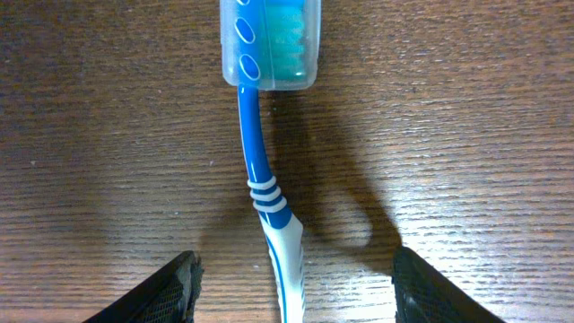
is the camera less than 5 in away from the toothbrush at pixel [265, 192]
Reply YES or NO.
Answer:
YES
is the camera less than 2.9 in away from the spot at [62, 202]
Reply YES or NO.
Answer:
NO
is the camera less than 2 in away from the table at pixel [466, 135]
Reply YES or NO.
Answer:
NO
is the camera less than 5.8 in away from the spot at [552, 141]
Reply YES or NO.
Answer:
YES
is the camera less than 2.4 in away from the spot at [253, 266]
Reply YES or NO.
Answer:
NO
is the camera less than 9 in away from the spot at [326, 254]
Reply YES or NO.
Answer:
YES
